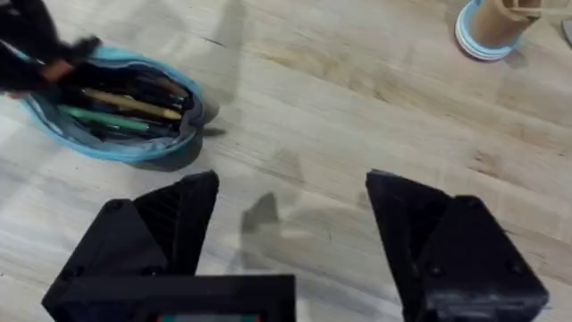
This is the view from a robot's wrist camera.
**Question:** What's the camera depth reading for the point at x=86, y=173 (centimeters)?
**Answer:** 39.0 cm.

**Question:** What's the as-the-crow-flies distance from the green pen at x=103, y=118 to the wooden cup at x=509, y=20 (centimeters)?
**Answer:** 45.7 cm.

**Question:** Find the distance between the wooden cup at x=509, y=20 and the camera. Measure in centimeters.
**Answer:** 35.2 cm.

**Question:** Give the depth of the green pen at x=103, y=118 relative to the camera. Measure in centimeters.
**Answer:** 36.2 cm.

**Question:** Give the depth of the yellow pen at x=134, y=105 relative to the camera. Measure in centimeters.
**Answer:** 37.0 cm.

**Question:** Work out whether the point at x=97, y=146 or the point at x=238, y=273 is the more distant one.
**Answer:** The point at x=238, y=273.

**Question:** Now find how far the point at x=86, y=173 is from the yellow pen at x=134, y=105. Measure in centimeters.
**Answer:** 10.5 cm.

